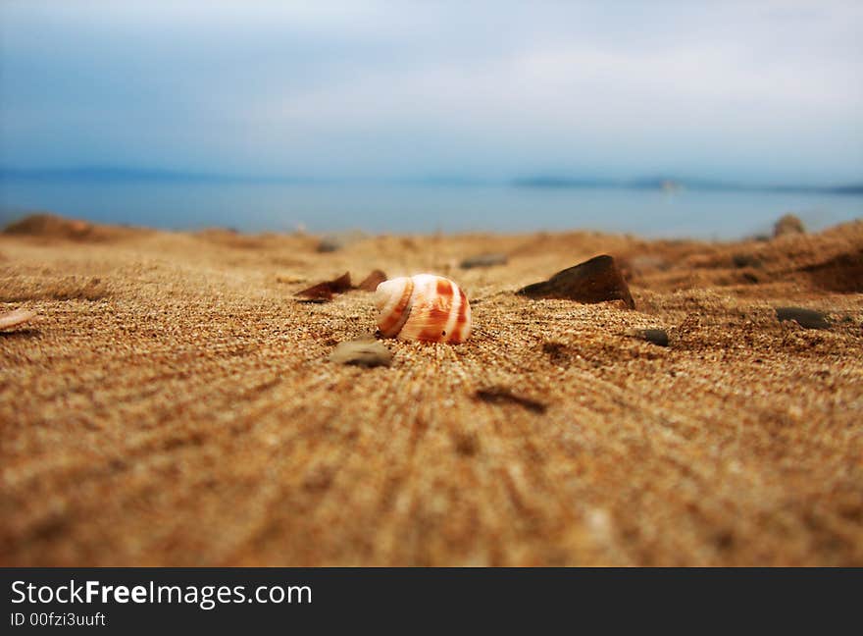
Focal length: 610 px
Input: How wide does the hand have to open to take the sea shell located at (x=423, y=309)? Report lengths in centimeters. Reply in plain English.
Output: A grasp on the sea shell located at (x=423, y=309) requires a jaw opening of about 1.7 cm.
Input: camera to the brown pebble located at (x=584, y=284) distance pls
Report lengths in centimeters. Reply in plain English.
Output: The z-distance from the camera to the brown pebble located at (x=584, y=284) is 19.6 cm.
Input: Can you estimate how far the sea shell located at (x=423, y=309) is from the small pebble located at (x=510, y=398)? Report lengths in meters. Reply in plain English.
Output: Between the small pebble located at (x=510, y=398) and the sea shell located at (x=423, y=309), the distance is 0.042 m.
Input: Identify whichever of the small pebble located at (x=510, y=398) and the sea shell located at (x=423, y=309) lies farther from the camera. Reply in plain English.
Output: Of the pair the small pebble located at (x=510, y=398) and the sea shell located at (x=423, y=309), the one farther out is the sea shell.
